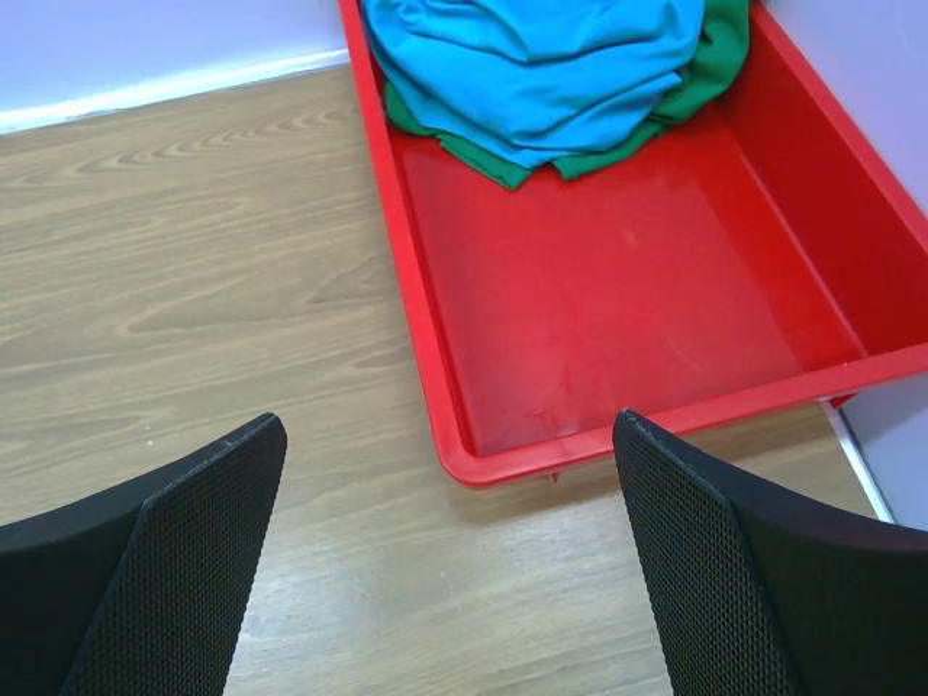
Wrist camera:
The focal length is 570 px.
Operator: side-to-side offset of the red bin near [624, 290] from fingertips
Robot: 0.115 m to the right, more or less.
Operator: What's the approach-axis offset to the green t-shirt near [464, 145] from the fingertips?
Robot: Approx. 0.329 m.
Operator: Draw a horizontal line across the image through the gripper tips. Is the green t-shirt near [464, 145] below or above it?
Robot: In the image, the green t-shirt near [464, 145] is above the gripper tips.
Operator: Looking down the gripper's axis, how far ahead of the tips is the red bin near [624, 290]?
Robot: Approx. 0.202 m.
